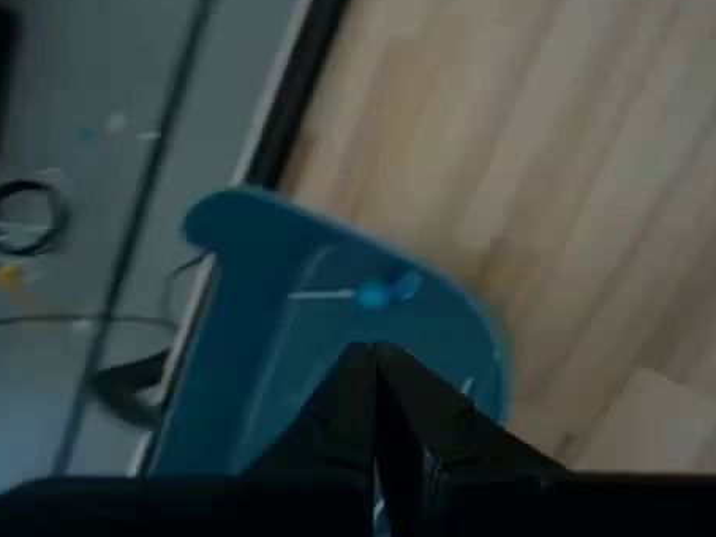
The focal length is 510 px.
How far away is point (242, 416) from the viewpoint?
37.7 centimetres

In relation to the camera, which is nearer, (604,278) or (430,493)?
(430,493)

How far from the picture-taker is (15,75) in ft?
6.382

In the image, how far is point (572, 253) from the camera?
0.951ft

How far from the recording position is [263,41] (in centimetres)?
142.7

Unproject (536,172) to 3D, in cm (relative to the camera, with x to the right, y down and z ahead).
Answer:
(10.0, -5.4, 29.8)

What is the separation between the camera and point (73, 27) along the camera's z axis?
178.6 centimetres

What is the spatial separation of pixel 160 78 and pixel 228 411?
60.18 inches

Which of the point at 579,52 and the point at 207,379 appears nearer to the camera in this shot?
the point at 579,52

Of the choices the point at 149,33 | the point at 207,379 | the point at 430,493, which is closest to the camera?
the point at 430,493

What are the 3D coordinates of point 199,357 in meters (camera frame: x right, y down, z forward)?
(-0.101, 0.057, 0.318)

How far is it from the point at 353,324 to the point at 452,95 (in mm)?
158

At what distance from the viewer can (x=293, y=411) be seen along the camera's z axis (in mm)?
366

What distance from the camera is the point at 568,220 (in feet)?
0.955

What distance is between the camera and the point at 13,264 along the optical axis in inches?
77.42

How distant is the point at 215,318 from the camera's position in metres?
0.314

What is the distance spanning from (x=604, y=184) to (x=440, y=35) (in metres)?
0.133

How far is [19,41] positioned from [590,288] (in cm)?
238.8

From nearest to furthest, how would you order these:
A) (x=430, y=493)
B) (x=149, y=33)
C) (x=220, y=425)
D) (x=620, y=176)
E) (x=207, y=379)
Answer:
1. (x=430, y=493)
2. (x=620, y=176)
3. (x=207, y=379)
4. (x=220, y=425)
5. (x=149, y=33)

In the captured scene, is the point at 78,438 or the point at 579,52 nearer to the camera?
the point at 579,52

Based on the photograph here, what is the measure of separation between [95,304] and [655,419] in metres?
1.828

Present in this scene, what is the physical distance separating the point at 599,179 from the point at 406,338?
5.59 inches

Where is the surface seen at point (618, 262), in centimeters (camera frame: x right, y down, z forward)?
(13.7, -0.3, 28.1)
